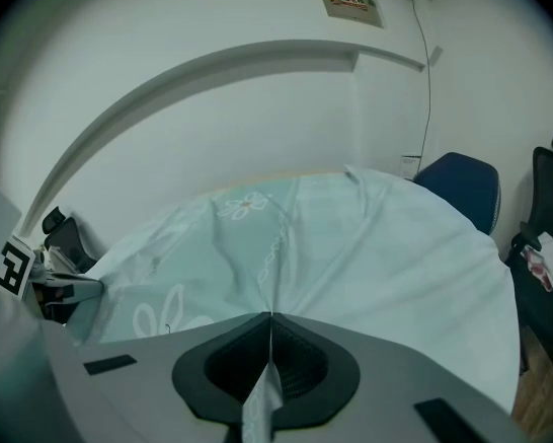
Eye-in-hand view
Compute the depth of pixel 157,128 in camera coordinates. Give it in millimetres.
That's 789 millimetres.
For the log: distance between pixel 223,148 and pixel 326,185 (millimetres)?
Around 833 millimetres, point to point.
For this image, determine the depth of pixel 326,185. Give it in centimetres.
It's about 37.1 centimetres away.
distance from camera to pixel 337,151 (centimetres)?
Close to 104.8 centimetres.
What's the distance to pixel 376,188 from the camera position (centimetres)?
Around 32.9 centimetres.
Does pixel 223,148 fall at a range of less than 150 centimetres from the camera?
yep
